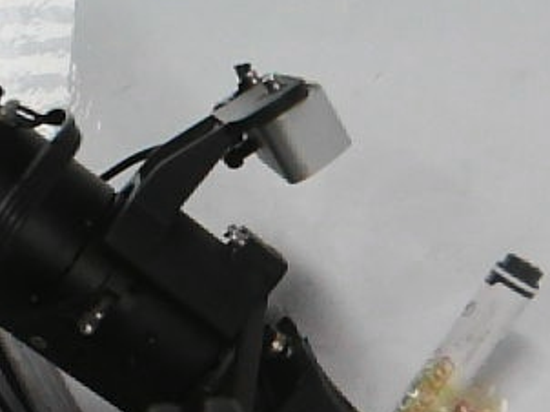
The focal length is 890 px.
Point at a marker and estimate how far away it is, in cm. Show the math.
Pixel: (499, 301)
Edge pixels: (439, 345), (477, 371)
Size in pixels = sqrt((477 - 439)^2 + (371 - 345)^2) = 46 px
True size ≈ 1.6 cm
Distance from the camera = focal length * true size / size in pixels = 890 * 1.6 / 46 = 31.0 cm
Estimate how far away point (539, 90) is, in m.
0.358
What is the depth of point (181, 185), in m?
0.261
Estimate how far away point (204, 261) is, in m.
0.267
